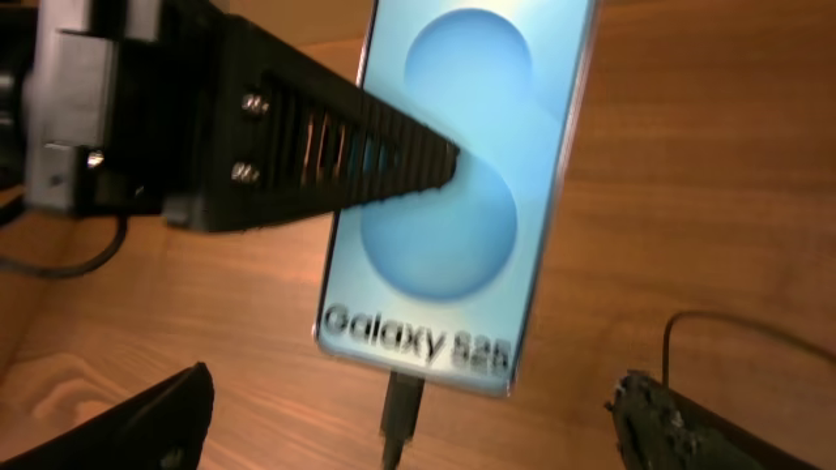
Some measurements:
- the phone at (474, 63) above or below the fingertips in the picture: Above.
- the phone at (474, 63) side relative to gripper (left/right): Right.
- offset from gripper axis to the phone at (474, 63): Right by 0.8 inches, up by 2.5 inches.
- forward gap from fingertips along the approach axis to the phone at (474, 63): 2.9 inches.
